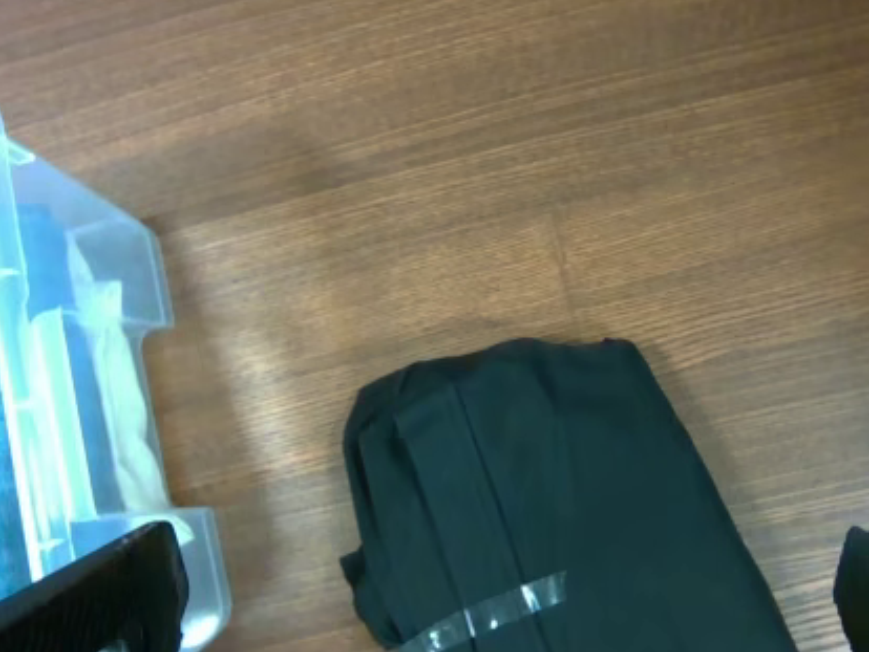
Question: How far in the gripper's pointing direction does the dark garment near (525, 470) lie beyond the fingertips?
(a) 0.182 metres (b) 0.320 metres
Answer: a

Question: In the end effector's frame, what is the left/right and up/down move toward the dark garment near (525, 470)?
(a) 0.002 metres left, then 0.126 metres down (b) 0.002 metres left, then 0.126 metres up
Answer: a

